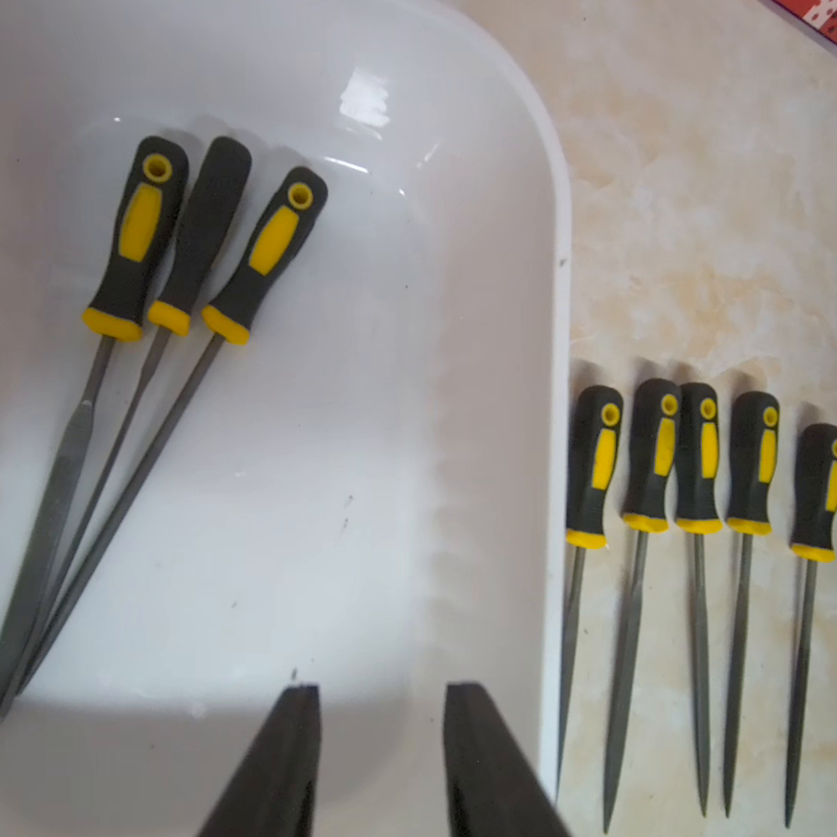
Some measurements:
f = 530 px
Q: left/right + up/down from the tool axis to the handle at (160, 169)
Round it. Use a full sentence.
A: Before approaching the handle at (160, 169), the arm must first move 0.07m to the left and 0.08m up.
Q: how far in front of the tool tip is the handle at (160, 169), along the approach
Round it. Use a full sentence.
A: Along the tool axis, the handle at (160, 169) sits beyond the tool tip by 0.12m.
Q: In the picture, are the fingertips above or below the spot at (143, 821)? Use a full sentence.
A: In the picture, the fingertips are above the spot at (143, 821).
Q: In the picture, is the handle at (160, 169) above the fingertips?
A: Yes.
